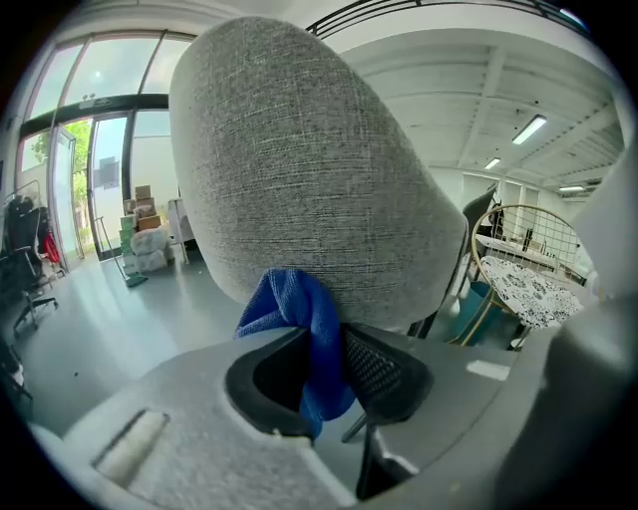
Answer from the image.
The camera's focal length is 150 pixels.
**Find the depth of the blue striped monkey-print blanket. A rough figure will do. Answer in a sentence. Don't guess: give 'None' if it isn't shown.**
None

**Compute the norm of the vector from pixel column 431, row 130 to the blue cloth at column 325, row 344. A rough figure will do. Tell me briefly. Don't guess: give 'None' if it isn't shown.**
Close to 453 cm.

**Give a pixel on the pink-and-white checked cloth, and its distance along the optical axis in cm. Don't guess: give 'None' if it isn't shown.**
None

